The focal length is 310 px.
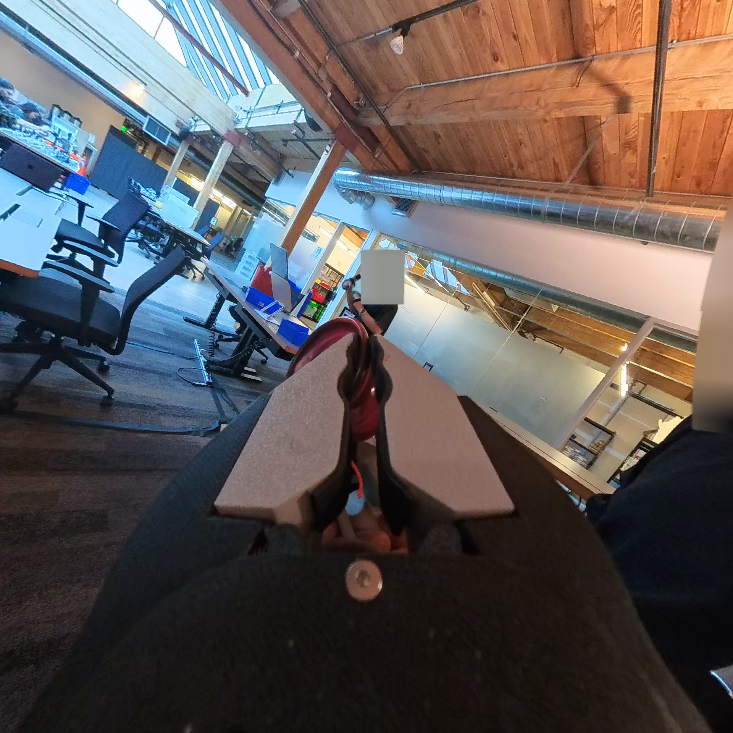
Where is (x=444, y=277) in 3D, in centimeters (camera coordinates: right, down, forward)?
(112.9, -129.5, 446.8)

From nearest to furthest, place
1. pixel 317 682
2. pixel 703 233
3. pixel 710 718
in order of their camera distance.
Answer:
pixel 317 682
pixel 710 718
pixel 703 233

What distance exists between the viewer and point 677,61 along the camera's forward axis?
69.34 inches

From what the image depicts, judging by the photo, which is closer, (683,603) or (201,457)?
(201,457)

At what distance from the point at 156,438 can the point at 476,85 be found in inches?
146.92

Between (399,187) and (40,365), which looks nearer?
(40,365)

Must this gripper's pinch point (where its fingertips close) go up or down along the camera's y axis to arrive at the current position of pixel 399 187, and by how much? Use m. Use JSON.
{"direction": "up", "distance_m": 2.099}

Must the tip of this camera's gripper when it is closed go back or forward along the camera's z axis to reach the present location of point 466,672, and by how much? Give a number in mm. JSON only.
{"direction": "back", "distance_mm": 111}

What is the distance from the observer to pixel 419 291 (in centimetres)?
429.2

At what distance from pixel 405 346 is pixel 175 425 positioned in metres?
2.934

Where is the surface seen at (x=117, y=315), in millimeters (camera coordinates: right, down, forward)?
(-1474, -300, 1822)

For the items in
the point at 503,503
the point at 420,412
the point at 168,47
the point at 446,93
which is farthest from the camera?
the point at 168,47

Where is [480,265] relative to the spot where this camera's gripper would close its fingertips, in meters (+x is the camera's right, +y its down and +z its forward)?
(1.416, -1.231, 3.656)

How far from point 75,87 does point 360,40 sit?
489.2cm

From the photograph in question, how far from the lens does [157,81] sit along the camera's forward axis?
16.101 ft

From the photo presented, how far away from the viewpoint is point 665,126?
2.207 meters

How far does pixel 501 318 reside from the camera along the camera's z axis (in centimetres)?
397.6

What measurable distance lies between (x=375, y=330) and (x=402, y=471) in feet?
7.356

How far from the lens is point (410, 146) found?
4267mm

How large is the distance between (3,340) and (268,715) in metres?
2.697

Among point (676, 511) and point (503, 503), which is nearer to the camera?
point (503, 503)

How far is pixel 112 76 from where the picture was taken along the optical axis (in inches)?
191.41

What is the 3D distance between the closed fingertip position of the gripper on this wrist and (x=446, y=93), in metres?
3.868

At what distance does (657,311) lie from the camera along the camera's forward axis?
2.567m

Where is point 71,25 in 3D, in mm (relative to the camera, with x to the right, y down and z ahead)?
(-4189, -4857, 4374)

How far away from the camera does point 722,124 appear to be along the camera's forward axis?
2009 mm

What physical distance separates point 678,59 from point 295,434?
3035 millimetres
